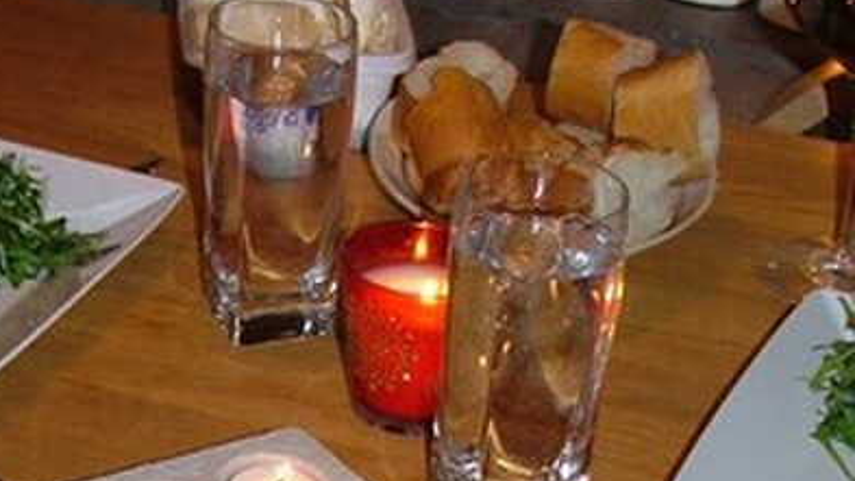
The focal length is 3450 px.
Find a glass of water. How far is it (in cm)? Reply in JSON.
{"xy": [527, 344], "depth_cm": 135.4}
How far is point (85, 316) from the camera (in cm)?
153.0
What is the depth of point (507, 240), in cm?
134.3
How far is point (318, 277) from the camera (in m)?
1.51
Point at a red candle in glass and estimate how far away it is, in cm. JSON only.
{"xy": [394, 321], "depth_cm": 142.2}
